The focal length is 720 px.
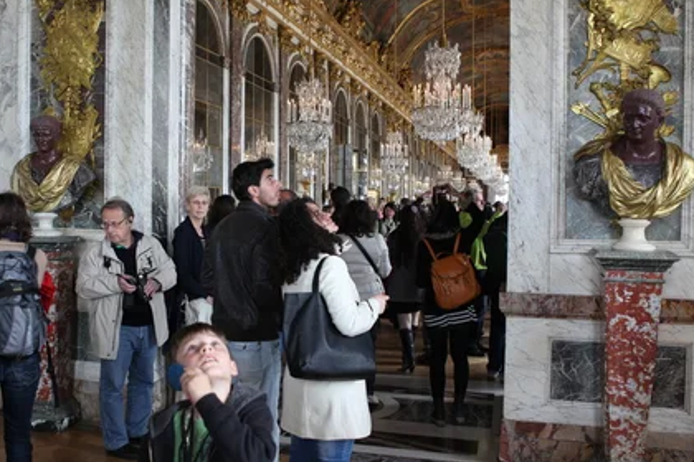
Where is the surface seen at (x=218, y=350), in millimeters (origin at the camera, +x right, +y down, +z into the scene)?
(-346, 323, 1919)

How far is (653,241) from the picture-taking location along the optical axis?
449 cm

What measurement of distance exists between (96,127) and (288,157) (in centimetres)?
699

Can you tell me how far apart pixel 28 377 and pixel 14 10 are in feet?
11.4

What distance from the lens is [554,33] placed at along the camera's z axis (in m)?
4.61

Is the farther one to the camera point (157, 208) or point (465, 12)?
point (465, 12)

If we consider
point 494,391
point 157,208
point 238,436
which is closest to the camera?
point 238,436

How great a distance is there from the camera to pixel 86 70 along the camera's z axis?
17.9 feet

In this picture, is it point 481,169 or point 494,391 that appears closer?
point 494,391

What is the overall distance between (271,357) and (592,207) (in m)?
2.28

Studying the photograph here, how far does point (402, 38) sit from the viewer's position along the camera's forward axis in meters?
20.7

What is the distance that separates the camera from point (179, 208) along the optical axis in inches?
221

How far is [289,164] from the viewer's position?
41.0 feet

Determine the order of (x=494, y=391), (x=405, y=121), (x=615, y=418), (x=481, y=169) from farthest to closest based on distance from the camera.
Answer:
1. (x=405, y=121)
2. (x=481, y=169)
3. (x=494, y=391)
4. (x=615, y=418)

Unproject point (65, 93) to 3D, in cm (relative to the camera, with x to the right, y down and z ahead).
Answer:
(-220, -108, 551)

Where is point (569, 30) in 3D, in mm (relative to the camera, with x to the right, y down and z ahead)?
(1416, -1281, 4626)

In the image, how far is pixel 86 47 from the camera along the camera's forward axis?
546cm

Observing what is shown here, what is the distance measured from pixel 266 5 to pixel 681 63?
25.7 feet

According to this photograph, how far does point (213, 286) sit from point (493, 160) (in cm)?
1764

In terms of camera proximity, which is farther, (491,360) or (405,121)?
(405,121)

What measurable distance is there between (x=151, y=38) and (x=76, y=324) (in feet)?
7.53

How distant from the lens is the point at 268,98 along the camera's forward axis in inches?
460

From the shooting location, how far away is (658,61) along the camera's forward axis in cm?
451
